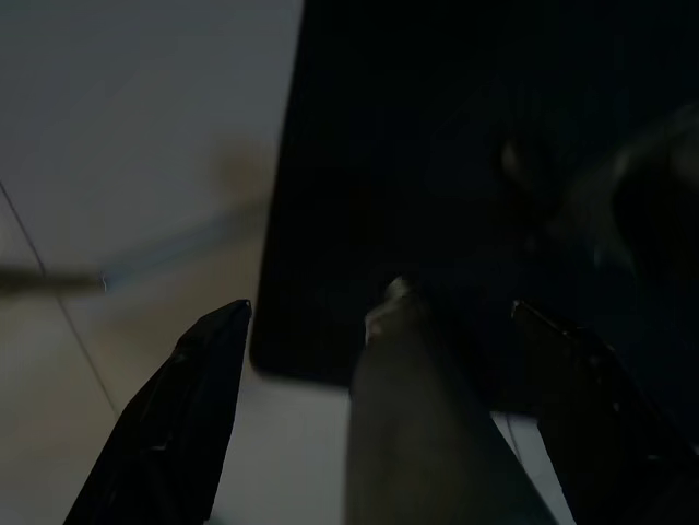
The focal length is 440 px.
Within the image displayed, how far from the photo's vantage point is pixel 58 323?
0.69 metres

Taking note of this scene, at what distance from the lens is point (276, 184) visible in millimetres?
628

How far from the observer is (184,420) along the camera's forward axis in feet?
0.23

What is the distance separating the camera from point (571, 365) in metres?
0.09

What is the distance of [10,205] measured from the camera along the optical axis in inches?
26.84

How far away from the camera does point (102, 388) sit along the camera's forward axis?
0.71m

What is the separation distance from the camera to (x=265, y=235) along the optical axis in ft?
2.12
